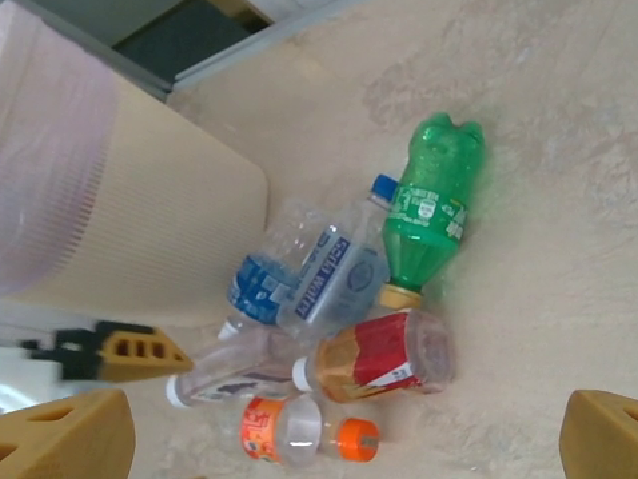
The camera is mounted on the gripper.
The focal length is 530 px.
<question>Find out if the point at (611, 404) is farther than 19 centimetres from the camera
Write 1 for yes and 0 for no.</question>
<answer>0</answer>
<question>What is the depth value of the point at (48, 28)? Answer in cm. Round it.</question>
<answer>About 45 centimetres.</answer>
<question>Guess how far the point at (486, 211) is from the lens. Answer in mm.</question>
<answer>About 422 millimetres.</answer>
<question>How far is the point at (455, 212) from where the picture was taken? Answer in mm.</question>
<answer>About 397 millimetres.</answer>
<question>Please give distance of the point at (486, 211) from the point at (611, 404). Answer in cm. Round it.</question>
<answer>About 36 centimetres.</answer>
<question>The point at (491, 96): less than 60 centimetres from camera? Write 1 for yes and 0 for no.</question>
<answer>1</answer>
